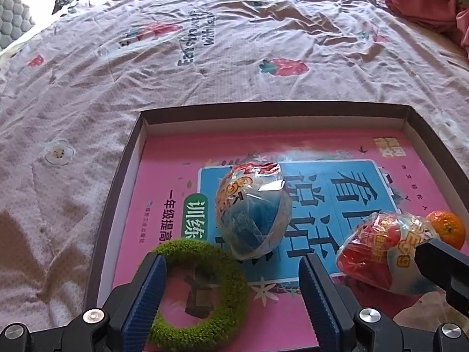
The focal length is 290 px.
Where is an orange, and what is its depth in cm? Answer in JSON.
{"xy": [446, 228], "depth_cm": 16.5}
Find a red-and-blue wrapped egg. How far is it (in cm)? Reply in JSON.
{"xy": [376, 257], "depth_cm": 15.3}
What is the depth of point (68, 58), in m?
0.416
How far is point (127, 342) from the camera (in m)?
0.069
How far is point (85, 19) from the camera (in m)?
0.557
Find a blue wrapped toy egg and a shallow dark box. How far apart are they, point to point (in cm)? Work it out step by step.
Blue wrapped toy egg: pixel (254, 210), depth ≈ 16.2 cm
Shallow dark box: pixel (277, 109), depth ≈ 28.5 cm
Gap across the image ≈ 9.6 cm
Depth gap = 28.5 - 16.2 = 12.3 cm
Total distance = √(gap across the image² + depth gap²) = √(9.6² + 12.3²) = 15.6 cm
